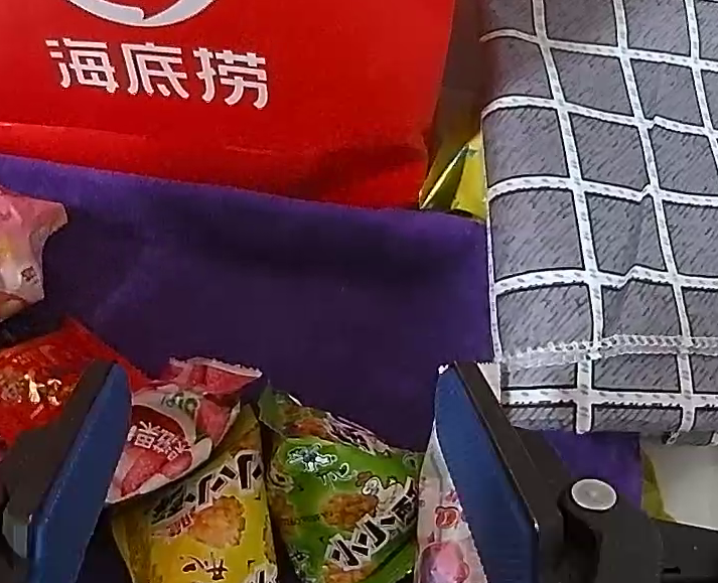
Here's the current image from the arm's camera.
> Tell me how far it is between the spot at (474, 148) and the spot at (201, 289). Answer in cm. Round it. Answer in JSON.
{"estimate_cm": 14}
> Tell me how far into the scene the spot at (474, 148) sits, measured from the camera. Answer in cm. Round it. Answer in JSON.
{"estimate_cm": 27}
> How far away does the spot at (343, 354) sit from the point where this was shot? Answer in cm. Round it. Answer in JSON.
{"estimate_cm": 26}
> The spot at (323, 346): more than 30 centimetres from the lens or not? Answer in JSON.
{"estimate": false}
